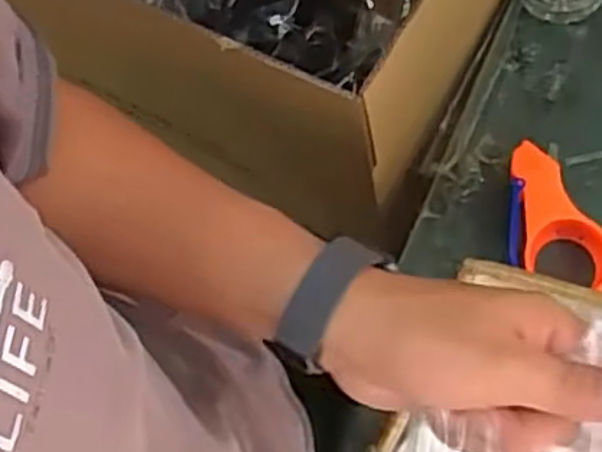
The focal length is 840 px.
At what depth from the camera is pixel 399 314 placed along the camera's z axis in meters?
0.38

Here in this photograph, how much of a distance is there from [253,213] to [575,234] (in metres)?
0.46

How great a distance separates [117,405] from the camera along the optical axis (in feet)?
0.96

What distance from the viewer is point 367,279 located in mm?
391

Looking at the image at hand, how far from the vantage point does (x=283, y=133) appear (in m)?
0.79

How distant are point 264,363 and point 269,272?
6.48 inches

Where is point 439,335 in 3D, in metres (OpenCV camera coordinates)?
(0.060, 0.046, 0.368)

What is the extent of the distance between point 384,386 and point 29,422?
0.602 feet

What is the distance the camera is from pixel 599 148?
0.83 meters

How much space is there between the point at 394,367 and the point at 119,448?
0.430ft

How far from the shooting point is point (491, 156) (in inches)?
32.96

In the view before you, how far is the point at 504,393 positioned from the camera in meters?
0.36

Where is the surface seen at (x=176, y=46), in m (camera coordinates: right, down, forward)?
(-0.105, -0.154, 0.725)

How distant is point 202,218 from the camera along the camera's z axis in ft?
1.34

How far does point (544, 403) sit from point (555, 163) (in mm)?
457

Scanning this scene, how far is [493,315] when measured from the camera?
371 millimetres

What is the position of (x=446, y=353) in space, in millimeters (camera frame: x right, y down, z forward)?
(63, 53, 366)
